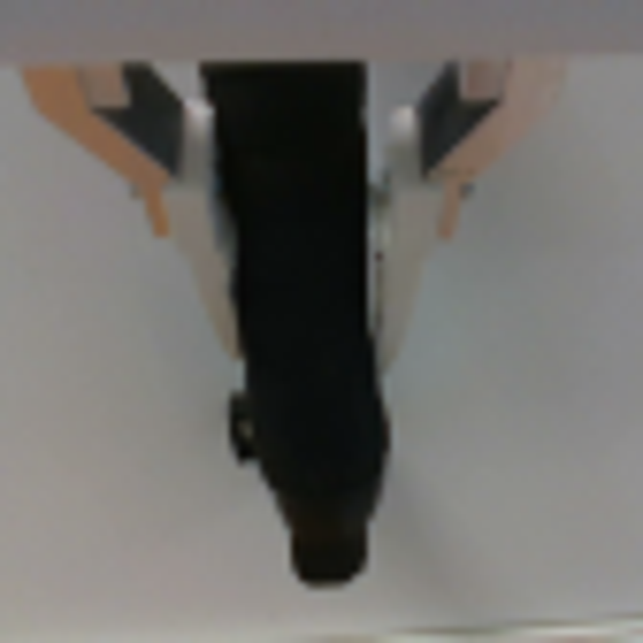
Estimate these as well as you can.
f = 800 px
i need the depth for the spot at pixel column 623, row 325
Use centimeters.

approx. 32.0 centimeters

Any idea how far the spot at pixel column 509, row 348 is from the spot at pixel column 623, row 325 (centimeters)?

approx. 4.7 centimeters

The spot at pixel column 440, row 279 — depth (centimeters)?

approx. 30.7 centimeters

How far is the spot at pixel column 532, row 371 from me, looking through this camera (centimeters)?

approx. 31.7 centimeters

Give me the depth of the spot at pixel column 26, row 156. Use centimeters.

approx. 28.8 centimeters

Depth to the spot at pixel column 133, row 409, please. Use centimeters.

approx. 30.3 centimeters

